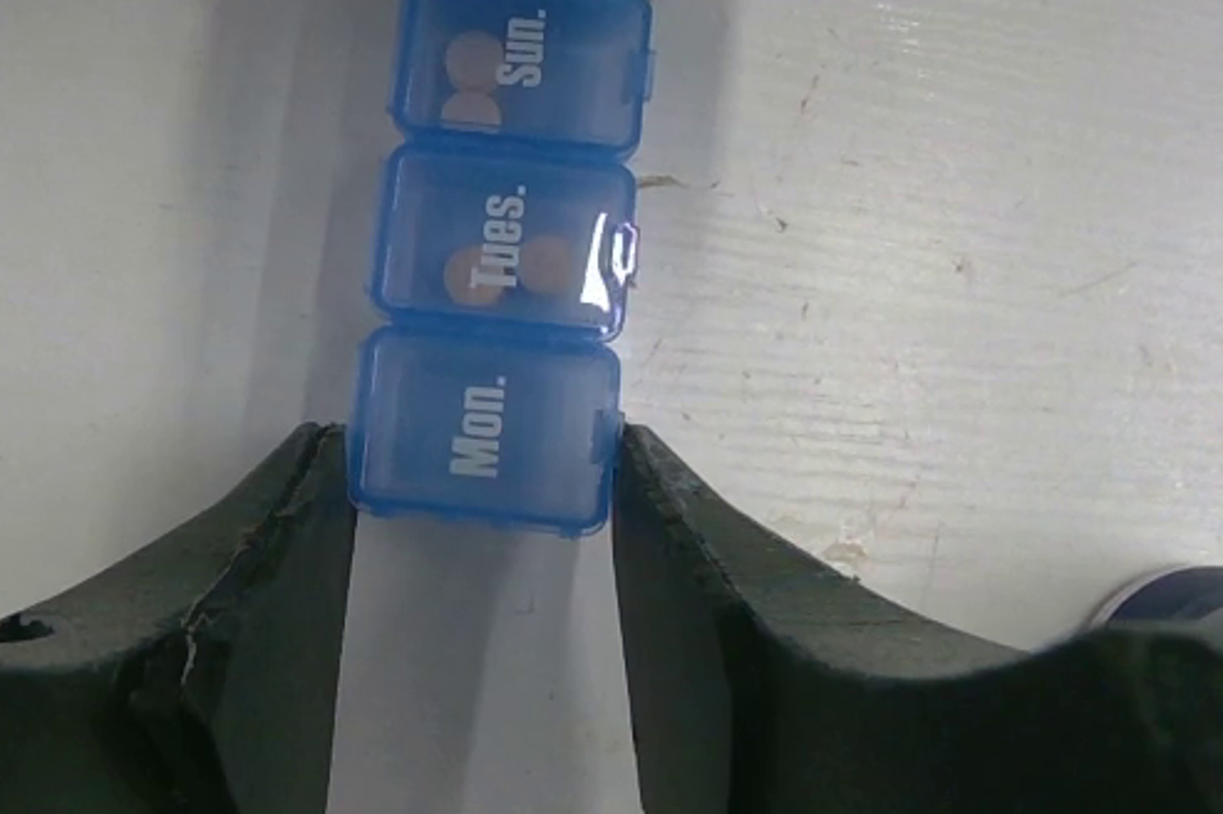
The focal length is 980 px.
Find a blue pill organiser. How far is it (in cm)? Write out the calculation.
Location: (524, 55)
Opposite edges: (402, 47), (649, 71)
Size in the image = √((649 - 402)² + (71 - 47)²) = 248 px
True size ≈ 3.8 cm
Distance from the camera = focal length · true size / size in the image = 980 · 3.8 / 248 = 15.0 cm
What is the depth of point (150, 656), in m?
0.064
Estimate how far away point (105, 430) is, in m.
0.163
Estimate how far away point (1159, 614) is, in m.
0.155
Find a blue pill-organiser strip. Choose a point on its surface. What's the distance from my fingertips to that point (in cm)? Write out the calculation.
Where the fingertips would meet: at (485, 450), depth ≈ 14.9 cm
Blue pill-organiser strip: at (487, 410), depth ≈ 14.3 cm
Forward = object depth - fingertip depth = 14.3 - 14.9 = -0.6 cm
Right of the fingertips ≈ 0.0 cm
Down from the fingertips ≈ -0.7 cm
Straight-line distance = √(forward² + right² + down²) = √((-0.6)² + 0.0² + (-0.7)²) = 0.9 cm
